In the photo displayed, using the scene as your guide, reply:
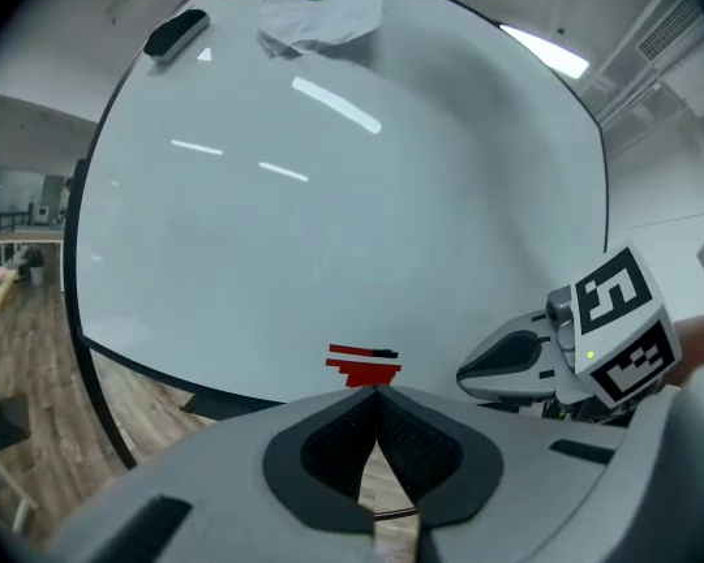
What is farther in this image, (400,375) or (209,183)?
(400,375)

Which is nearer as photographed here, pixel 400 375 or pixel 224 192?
pixel 224 192

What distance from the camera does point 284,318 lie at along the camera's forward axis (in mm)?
235

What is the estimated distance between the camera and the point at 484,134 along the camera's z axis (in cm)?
22.4

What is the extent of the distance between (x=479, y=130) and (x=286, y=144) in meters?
0.277

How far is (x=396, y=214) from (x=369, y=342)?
0.166m

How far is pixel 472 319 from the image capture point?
0.263 meters

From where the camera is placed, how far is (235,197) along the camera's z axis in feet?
0.679

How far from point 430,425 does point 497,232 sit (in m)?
0.295

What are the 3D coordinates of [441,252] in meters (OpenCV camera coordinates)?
(0.117, -0.039, 0.242)

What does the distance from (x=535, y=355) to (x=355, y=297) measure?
19.8 cm

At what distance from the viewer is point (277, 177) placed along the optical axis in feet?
0.686

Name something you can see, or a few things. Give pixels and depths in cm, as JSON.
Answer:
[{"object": "whiteboard marker", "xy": [364, 352], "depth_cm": 25.2}]

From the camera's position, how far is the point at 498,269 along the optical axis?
0.841 feet

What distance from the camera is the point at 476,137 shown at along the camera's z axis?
0.734ft

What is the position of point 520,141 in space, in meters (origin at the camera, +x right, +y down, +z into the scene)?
(0.287, -0.249, 0.231)

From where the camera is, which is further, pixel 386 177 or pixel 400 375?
pixel 400 375

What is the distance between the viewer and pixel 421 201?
230mm
